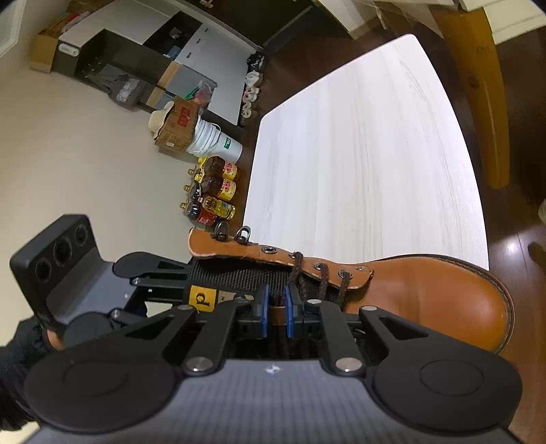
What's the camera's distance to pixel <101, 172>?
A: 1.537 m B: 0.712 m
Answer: A: 1.537 m
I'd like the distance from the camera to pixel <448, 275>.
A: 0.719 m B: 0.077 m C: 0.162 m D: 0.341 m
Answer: C: 0.162 m
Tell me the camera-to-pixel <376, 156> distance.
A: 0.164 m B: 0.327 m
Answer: B: 0.327 m
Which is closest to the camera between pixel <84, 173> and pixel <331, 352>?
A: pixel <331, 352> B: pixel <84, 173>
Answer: A: pixel <331, 352>
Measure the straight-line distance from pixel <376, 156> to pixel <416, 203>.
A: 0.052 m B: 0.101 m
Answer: B: 0.101 m
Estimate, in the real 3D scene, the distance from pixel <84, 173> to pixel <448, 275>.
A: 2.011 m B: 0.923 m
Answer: A: 2.011 m
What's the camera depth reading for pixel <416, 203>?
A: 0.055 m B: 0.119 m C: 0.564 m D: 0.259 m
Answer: D: 0.259 m
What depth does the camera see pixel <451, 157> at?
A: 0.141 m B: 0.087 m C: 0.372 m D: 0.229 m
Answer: D: 0.229 m
